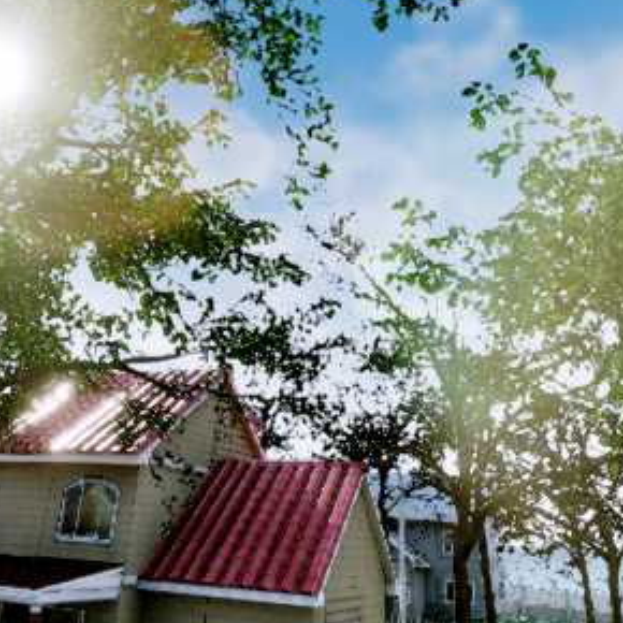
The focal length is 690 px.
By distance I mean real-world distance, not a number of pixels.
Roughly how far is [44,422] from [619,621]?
2137cm

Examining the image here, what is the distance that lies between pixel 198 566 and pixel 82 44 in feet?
48.5

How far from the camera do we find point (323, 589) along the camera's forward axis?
19.4 m

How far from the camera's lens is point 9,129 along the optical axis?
1585 centimetres

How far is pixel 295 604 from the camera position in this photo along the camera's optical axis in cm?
1842

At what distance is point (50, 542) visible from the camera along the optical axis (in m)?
20.9

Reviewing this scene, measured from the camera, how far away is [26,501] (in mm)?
21647

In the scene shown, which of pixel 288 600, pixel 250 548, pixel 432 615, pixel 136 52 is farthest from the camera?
pixel 432 615

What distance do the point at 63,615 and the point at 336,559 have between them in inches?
554

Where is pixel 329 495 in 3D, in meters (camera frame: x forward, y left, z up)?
(21.29, -0.47, -5.02)

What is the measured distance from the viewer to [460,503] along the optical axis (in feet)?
74.5

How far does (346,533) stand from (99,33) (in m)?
16.2

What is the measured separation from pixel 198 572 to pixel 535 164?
16.3 m

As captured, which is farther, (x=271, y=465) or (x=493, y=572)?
(x=493, y=572)

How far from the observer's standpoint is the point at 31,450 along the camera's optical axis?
21511 mm

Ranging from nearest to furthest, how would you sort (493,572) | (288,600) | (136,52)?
1. (136,52)
2. (288,600)
3. (493,572)

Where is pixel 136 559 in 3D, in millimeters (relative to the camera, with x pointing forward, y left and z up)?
(20274, 4821, -6475)

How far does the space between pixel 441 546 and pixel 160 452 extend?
1418 inches

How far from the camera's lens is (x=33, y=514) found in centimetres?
2141

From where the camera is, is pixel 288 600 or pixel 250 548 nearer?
pixel 288 600

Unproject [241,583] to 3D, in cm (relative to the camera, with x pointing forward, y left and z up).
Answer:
(1902, 182, -659)

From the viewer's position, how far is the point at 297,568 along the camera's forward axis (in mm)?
19032

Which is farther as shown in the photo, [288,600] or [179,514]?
[179,514]
